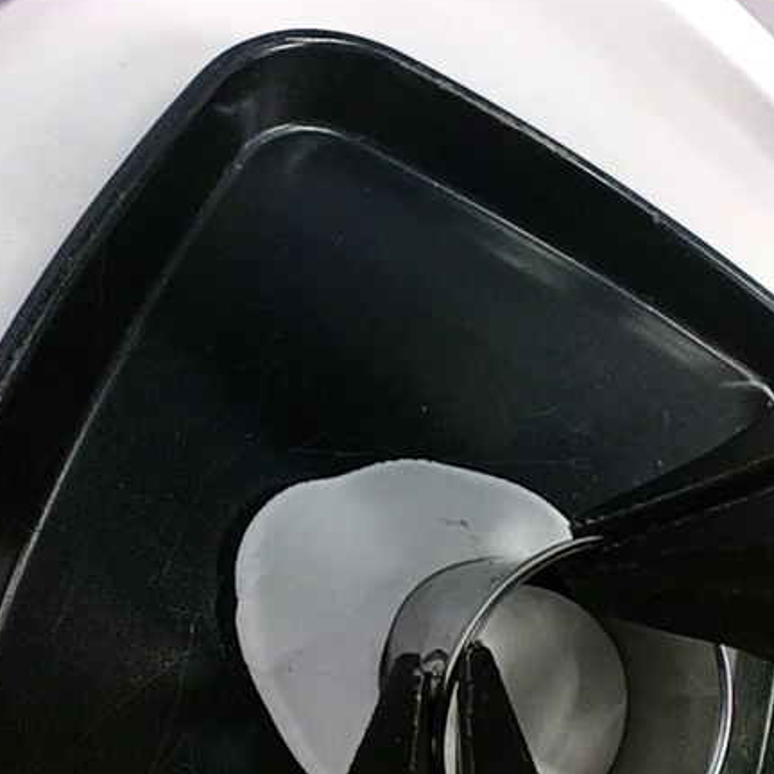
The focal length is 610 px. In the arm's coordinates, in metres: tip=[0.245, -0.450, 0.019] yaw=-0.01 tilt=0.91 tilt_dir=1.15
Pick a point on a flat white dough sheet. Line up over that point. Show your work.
Flat white dough sheet: at (335, 563)
Going straight down, the gripper lands at: (371, 659)
Gap right in the picture ~ -0.008 m
Gap up in the picture ~ 0.021 m
Picture right, in the arm's axes = (cos(yaw), sin(yaw)) = (cos(-0.01), sin(-0.01)) = (1.000, -0.010)
Picture up, in the arm's axes = (-sin(yaw), cos(yaw)) = (0.010, 1.000)
Move = gap right * picture right + gap up * picture up = -0.008 * (1.000, -0.010) + 0.021 * (0.010, 1.000) = (-0.008, 0.021) m
New position = tip + move = (0.245, -0.450) + (-0.008, 0.021) = (0.237, -0.429) m
Distance to move = sqrt((-0.008)**2 + 0.021**2) = 0.022 m
Lined up already (within 0.02 m)? 0.022 >= 0.02, so no
